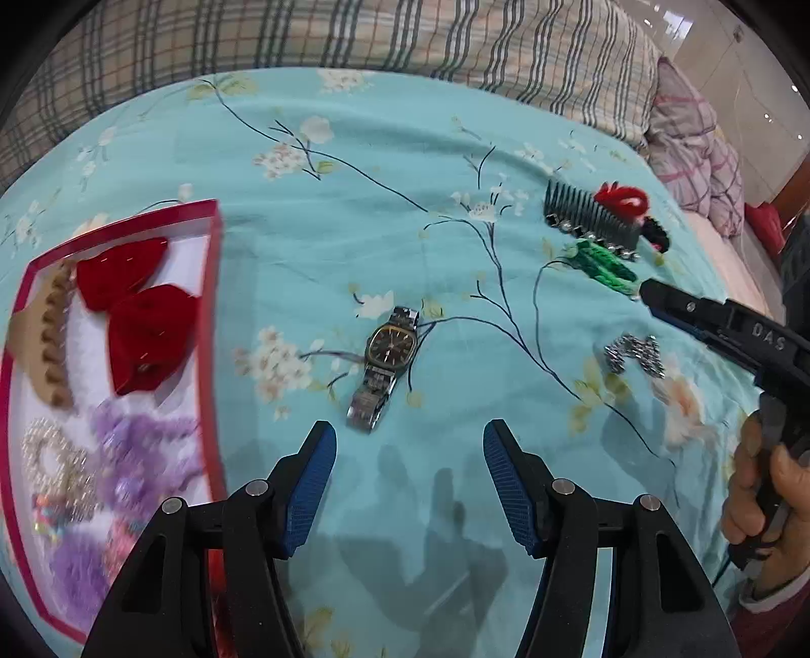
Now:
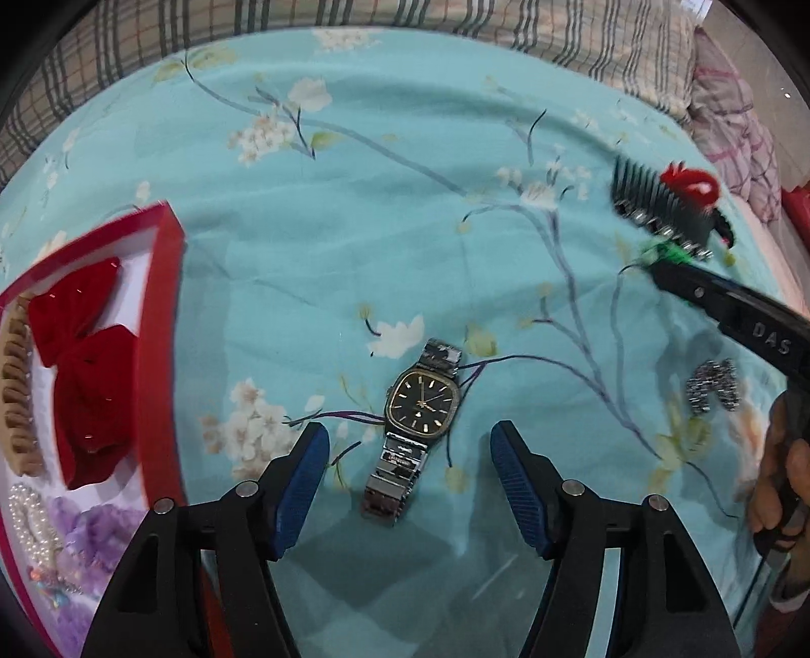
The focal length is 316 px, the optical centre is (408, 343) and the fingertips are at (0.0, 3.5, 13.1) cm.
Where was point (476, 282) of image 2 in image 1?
[431, 270]
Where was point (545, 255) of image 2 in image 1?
[484, 254]
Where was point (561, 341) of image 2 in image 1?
[492, 309]
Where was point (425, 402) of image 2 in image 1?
[393, 345]
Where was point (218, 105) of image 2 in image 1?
[245, 129]
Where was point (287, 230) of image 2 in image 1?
[301, 231]
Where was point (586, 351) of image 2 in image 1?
[511, 316]
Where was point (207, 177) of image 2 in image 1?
[236, 187]
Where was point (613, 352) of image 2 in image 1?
[533, 318]
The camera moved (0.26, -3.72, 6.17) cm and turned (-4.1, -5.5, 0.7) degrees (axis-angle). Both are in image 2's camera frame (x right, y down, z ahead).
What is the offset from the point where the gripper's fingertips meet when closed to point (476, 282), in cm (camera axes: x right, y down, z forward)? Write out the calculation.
In image 1: (431, 270)
Lens distortion: small
With the camera's turn undone = (431, 270) rotated by (4.1, 5.5, -0.7) degrees = (462, 244)
Shift in y = 244 - 282 = -38 px
Pixels from centre = 244 - 343 = -99 px
Depth = (focal length * move down - pixels from centre * move ahead) / shift = (316 * (-3.72) - (-99) * 6.17) / (-38) = (-1175.52 - (-610.83)) / (-38) = -564.69 / (-38) = 14.9 cm
Right of the camera = (x - centre x) * depth / focal length = (476 - 408) * 14.9 / 316 = 3.2 cm
Down from the camera = (y - centre y) * depth / focal length = (282 - 343) * 14.9 / 316 = -2.9 cm
From the fingertips = (right, down, depth) - fingertips = (3.2, -2.9, 14.9) - (0.0, 3.5, 13.1) = (3.2, -6.4, 1.8) cm
Is that point where the fingertips would close? no
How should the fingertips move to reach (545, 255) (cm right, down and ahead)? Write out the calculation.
In image 1: (484, 254)
Lens distortion: small
With the camera's turn undone = (484, 254) rotated by (4.1, 5.5, -0.7) degrees = (518, 225)
Shift in y = 225 - 255 = -30 px
Pixels from centre = 225 - 343 = -118 px
Depth = (focal length * move down - pixels from centre * move ahead) / shift = (316 * (-3.72) - (-118) * 6.17) / (-30) = (-1175.52 - (-728.06)) / (-30) = -447.46 / (-30) = 14.9 cm
Right of the camera ~ 7.2 cm
Down from the camera ~ -4.6 cm
From the fingertips = (right, down, depth) - fingertips = (7.2, -4.6, 14.9) - (0.0, 3.5, 13.1) = (7.2, -8.1, 1.8) cm
Is that point where the fingertips would close? no
